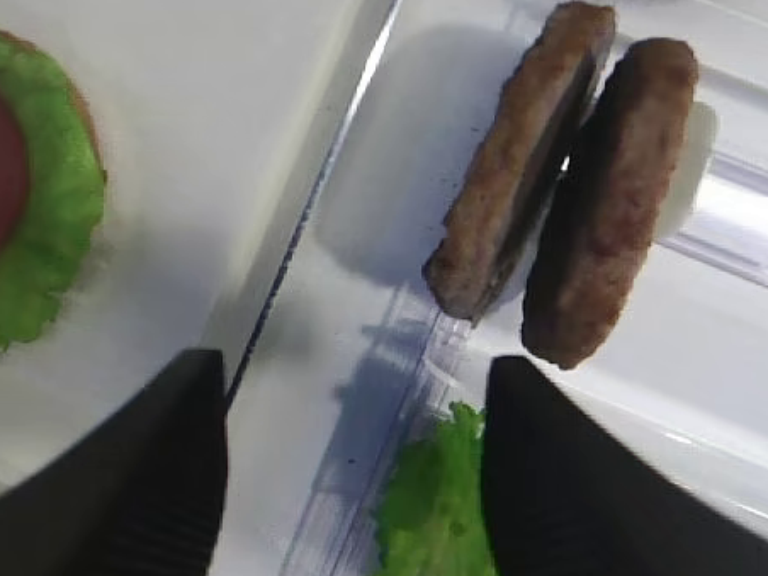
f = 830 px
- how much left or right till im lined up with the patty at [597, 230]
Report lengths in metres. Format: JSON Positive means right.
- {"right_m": 0.053}
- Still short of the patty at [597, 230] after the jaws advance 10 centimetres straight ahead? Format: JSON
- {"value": false}
